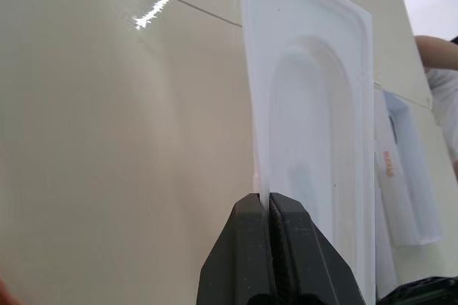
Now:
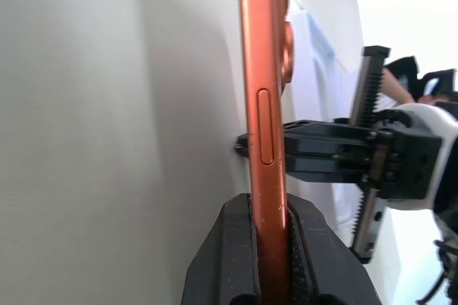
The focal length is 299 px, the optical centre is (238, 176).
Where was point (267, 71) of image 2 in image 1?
moved
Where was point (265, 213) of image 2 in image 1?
moved
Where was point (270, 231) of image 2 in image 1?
moved
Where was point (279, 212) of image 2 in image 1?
moved
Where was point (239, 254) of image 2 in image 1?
on the gripper
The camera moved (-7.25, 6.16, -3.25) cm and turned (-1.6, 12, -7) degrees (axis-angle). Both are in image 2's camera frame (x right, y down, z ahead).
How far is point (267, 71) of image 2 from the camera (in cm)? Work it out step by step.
Match in image 1: it moved, so can't triangulate
Estimated depth ≈ 7.6 cm
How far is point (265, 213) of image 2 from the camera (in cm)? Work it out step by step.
Match in image 1: it moved, so can't triangulate
Estimated depth ≈ 7.2 cm
